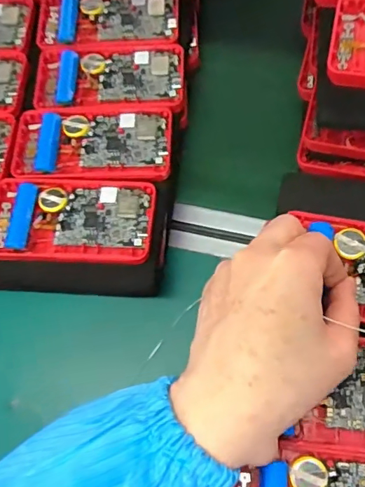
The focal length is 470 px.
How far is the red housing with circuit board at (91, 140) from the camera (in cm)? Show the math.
Edge pixels: (14, 142), (172, 145)
Physical size ≈ 12.4 cm
Apparent size = √((172 - 14)² + (145 - 142)²) = 158 px
Distance = focal length × physical size / apparent size = 470 × 12.4 / 158 = 36.9 cm
